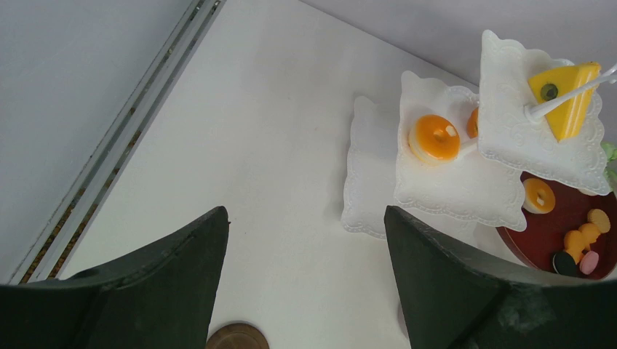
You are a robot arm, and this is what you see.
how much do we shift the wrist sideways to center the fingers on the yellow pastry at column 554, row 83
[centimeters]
24.6 cm to the right
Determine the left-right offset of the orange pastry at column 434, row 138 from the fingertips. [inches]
6.3 in to the right
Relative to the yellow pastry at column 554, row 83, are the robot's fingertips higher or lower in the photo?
lower
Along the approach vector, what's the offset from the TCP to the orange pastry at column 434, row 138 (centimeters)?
approx. 20.5 cm
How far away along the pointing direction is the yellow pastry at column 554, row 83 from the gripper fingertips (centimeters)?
approx. 18.6 cm
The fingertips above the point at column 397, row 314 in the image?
yes
